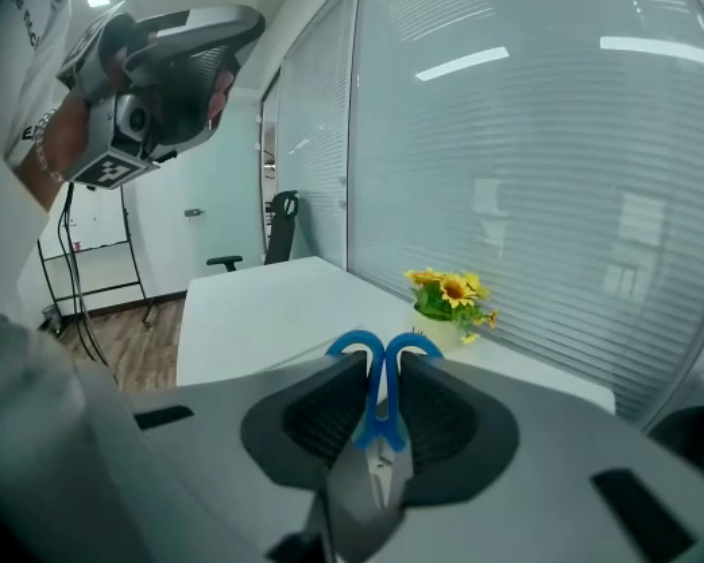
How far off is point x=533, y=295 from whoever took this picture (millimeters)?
The depth is 337mm.
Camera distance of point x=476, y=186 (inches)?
Point x=476, y=186 sits about 14.7in away.
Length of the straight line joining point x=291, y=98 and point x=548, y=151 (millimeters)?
Best guess: 1452mm.
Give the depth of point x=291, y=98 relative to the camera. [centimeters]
That's 102.0cm.
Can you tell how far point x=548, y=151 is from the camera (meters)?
That's 0.224m.
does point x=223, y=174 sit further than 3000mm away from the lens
No
